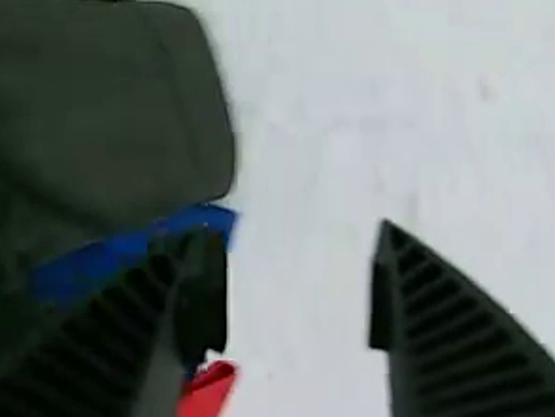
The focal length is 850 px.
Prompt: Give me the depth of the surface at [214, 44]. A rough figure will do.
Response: about 25 cm

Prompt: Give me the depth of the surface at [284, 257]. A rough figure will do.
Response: about 26 cm

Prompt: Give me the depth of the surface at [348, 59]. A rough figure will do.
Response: about 25 cm

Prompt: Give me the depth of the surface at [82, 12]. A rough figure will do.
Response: about 22 cm

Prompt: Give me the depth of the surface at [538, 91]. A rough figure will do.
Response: about 25 cm

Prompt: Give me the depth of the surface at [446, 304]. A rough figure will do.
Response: about 11 cm

